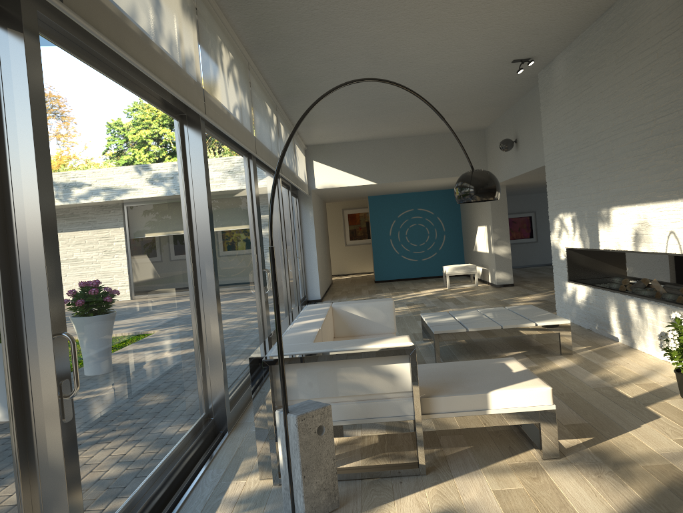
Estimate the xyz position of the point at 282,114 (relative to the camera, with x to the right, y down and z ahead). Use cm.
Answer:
(-82, -186, 819)

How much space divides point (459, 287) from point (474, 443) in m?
8.78

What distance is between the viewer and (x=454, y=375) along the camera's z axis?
11.2 feet

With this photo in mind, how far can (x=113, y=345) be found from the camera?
257 centimetres

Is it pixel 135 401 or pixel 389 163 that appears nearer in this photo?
pixel 135 401

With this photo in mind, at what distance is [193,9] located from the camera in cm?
380

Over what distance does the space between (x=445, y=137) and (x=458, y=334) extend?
6.79 m

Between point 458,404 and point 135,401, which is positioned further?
point 458,404

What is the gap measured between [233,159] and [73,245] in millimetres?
2822

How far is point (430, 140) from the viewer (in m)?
11.4

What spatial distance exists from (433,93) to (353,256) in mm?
11102

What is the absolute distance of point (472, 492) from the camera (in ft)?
8.93

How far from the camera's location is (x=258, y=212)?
5765mm

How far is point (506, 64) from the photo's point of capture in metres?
6.84

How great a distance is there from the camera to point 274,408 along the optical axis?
303 centimetres

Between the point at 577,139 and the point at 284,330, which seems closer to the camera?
the point at 284,330

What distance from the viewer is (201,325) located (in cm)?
388

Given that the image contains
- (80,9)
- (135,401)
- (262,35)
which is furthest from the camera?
(262,35)

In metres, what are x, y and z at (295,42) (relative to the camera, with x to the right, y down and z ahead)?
(-0.42, -1.91, 5.47)

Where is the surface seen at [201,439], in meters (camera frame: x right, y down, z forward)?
(-0.85, 1.16, 3.60)

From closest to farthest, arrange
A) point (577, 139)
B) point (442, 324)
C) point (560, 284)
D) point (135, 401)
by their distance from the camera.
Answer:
point (135, 401) < point (442, 324) < point (577, 139) < point (560, 284)

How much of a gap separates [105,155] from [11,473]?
4.45 feet

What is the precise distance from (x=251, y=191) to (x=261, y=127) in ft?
2.98
